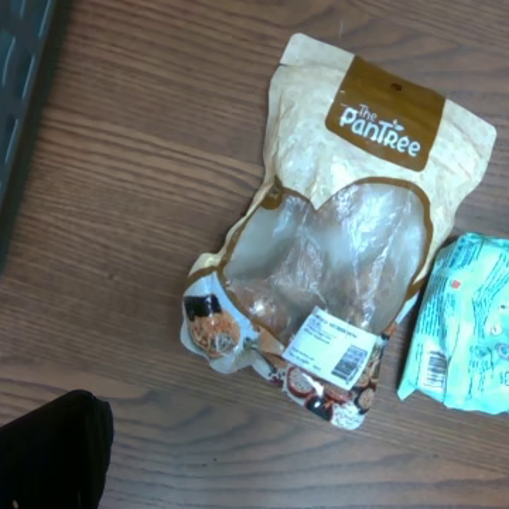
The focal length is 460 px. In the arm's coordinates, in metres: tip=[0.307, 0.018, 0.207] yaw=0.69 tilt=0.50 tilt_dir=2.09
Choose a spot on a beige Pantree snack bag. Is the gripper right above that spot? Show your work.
Beige Pantree snack bag: pixel (299, 297)
Spot straight below the gripper: (293, 322)
Gap right in the image: about 0.003 m
Gap up in the image: about 0.016 m
Image right, in the arm's axes = (cos(yaw), sin(yaw)) = (cos(0.69), sin(0.69)) = (0.771, 0.637)
Image up, in the arm's axes = (-sin(yaw), cos(yaw)) = (-0.637, 0.771)
Move = gap right * image right + gap up * image up = 0.003 * (0.771, 0.637) + 0.016 * (-0.637, 0.771) = (-0.008, 0.014) m
Target = tip + move = (0.307, 0.018) + (-0.008, 0.014) = (0.299, 0.032) m
Length of the move = sqrt((-0.008)^2 + 0.014^2) = 0.016 m
Lined up (within 0.02 m)? 0.016 < 0.02, so yes
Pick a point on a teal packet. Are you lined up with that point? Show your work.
Teal packet: pixel (494, 273)
Spot straight below the gripper: (293, 322)
Gap right in the image: about 0.124 m
Gap up in the image: about 0.031 m
Image right, in the arm's axes = (cos(yaw), sin(yaw)) = (cos(0.69), sin(0.69)) = (0.771, 0.637)
Image up, in the arm's axes = (-sin(yaw), cos(yaw)) = (-0.637, 0.771)
Move = gap right * image right + gap up * image up = 0.124 * (0.771, 0.637) + 0.031 * (-0.637, 0.771) = (0.076, 0.103) m
Target = tip + move = (0.307, 0.018) + (0.076, 0.103) = (0.383, 0.121) m
Length of the move = sqrt(0.076^2 + 0.103^2) = 0.128 m
Lined up (within 0.02 m)? 0.128 >= 0.02, so no
